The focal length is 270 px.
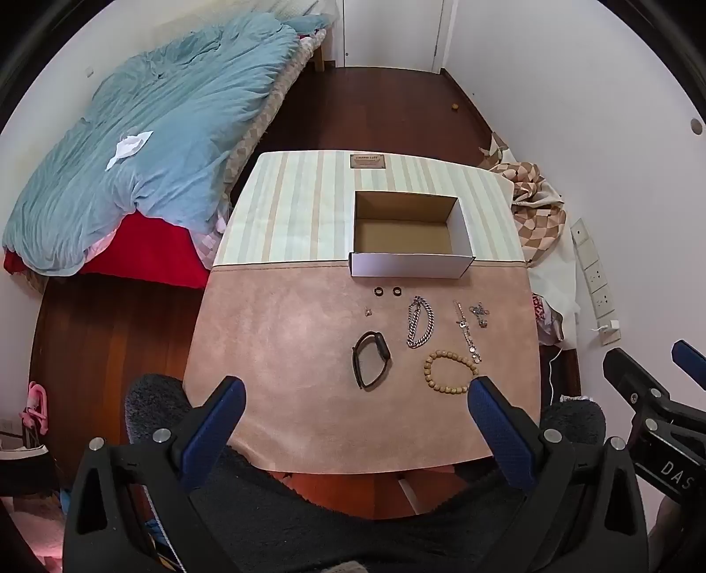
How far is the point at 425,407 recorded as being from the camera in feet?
1.143

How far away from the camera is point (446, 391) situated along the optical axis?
352mm

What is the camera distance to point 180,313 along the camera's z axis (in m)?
0.876

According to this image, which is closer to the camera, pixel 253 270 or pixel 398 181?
pixel 253 270

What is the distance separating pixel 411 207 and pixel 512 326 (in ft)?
0.865

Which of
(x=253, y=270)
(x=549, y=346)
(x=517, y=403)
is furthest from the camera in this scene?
(x=549, y=346)

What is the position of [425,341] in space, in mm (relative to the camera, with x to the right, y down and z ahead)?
(103, 62, 383)

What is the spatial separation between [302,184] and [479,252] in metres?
0.365

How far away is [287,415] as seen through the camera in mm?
342

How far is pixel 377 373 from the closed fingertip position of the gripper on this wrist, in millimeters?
248

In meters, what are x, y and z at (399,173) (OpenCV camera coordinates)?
(0.094, -0.266, 0.520)

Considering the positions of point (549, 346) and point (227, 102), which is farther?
point (549, 346)

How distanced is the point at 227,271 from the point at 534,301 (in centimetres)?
80.9

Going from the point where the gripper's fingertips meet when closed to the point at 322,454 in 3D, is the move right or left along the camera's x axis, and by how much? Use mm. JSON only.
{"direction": "left", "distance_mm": 43}

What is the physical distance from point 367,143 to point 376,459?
53.83 inches

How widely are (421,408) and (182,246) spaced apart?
60.5 cm

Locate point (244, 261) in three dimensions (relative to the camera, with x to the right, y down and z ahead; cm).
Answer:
(-18.9, -6.6, 43.4)

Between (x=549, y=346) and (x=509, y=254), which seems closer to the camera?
(x=509, y=254)

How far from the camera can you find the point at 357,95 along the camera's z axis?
4.805 ft

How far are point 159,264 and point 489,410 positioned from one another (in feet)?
2.634

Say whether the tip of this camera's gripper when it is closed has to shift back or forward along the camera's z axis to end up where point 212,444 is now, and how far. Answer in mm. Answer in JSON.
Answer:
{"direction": "back", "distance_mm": 55}

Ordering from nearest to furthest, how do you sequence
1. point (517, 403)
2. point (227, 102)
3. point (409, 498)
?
point (517, 403) → point (227, 102) → point (409, 498)

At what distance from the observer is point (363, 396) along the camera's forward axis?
1.163 ft

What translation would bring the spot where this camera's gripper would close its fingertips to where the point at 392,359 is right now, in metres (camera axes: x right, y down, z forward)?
(0.054, 0.050, 0.245)

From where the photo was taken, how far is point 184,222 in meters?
0.444

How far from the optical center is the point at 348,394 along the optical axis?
0.356 metres

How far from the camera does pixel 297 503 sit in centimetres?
26.7
